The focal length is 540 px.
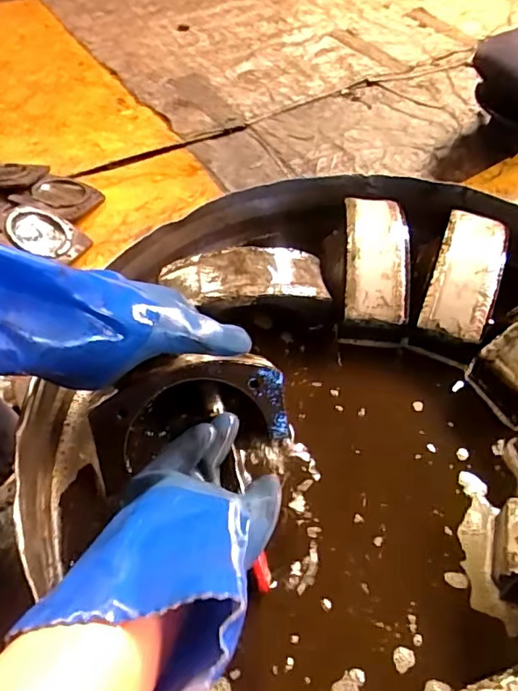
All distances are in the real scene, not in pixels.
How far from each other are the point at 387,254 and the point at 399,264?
0.016 m

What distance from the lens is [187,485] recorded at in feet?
1.166

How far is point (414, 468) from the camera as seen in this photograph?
1.521 ft

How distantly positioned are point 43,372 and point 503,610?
375mm

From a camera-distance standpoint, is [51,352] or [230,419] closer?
[51,352]

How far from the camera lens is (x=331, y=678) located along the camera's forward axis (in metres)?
0.370

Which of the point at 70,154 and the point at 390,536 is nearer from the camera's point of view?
the point at 390,536

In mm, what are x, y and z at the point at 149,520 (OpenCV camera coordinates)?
(-64, 102, 312)

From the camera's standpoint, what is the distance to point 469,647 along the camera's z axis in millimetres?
383

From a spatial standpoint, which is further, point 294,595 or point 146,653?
point 294,595

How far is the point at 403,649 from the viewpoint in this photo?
383 mm

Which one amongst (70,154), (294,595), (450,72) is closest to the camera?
(294,595)

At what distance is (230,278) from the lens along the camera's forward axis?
1.650ft

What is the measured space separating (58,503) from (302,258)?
318 millimetres

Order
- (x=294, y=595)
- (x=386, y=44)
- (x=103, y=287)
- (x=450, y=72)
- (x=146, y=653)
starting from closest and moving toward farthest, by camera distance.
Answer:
(x=146, y=653) → (x=103, y=287) → (x=294, y=595) → (x=450, y=72) → (x=386, y=44)

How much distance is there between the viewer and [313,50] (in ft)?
7.290

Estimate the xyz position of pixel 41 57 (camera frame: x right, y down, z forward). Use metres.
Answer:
(-0.821, -1.086, 2.024)

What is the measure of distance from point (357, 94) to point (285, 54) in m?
0.585

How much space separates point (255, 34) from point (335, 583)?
2.641 m

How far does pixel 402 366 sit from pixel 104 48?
228.6 cm

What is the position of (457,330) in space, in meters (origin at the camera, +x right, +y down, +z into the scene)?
(0.188, -0.014, 0.508)

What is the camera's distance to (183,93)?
5.872 feet

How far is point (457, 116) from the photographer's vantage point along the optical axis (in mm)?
1672
